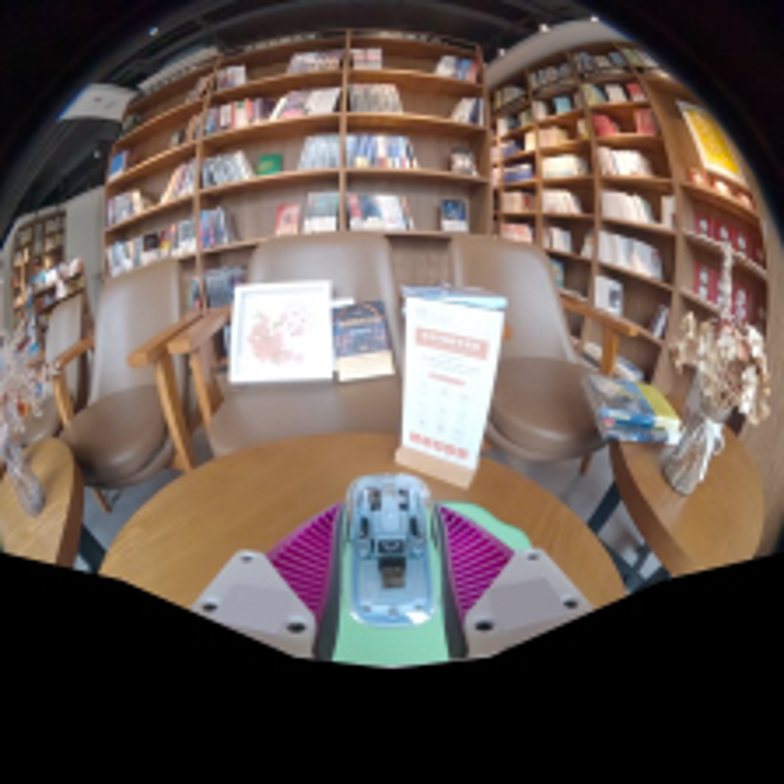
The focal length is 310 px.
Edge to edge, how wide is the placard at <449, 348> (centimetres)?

approx. 9.9 cm

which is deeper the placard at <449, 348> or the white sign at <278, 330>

the white sign

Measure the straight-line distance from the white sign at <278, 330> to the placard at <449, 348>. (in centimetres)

approx. 64.0 cm

